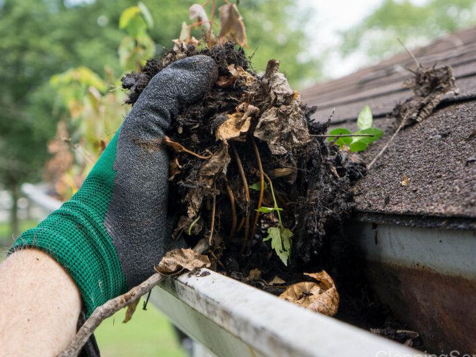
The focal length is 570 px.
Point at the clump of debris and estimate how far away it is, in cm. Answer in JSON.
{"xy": [270, 171], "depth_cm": 40.8}
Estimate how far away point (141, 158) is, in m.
0.400
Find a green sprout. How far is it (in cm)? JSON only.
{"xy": [278, 231], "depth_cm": 39.6}
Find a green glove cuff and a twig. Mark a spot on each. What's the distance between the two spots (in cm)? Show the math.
Green glove cuff: at (85, 235), depth ≈ 38.3 cm
Twig: at (260, 189), depth ≈ 39.9 cm
Offset in the image plane ≈ 12.2 cm
Depth offset = 39.9 - 38.3 = 1.6 cm
Total distance = √(offset in the image plane² + depth offset²) = √(12.2² + 1.6²) = 12.3 cm
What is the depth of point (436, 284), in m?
0.338
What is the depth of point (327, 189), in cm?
39.7
